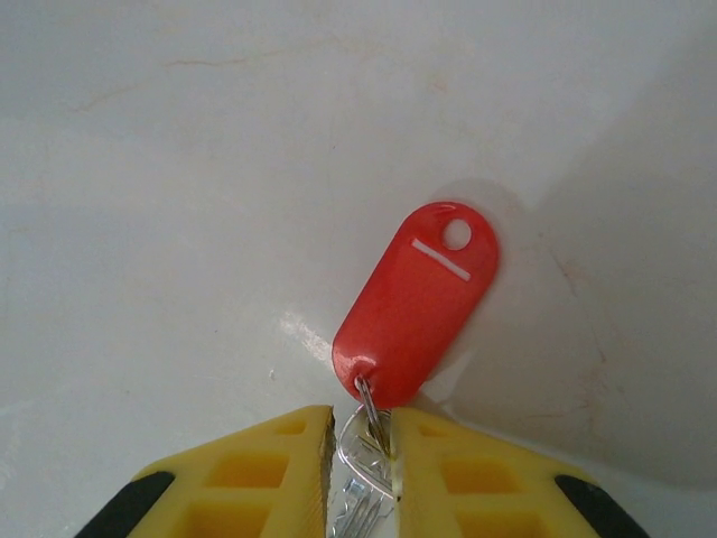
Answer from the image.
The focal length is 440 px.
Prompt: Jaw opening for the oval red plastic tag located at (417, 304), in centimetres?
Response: roughly 2.3 centimeters

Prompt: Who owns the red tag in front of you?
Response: Can't tell from the photo

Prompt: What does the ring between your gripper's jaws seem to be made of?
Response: Shiny metal

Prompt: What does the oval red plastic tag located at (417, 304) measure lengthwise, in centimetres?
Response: roughly 4.4 centimeters

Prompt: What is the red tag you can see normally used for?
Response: It is normally attached to keys to label or identify them.

